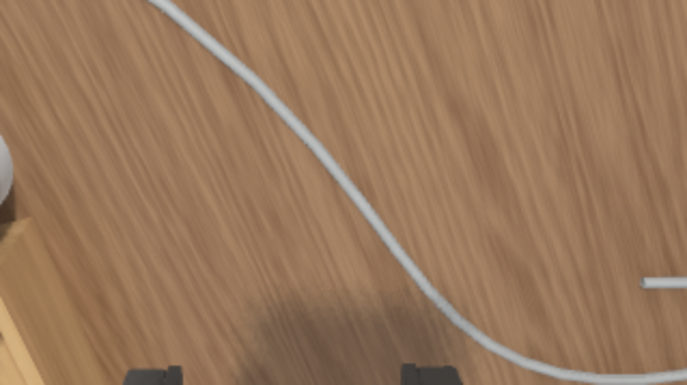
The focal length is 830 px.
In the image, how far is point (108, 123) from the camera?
0.290 meters

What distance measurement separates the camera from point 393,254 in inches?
12.54

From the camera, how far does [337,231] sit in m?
0.313

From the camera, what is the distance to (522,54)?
28.6cm

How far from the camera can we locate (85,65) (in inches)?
11.05

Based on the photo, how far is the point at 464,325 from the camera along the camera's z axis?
1.079 ft
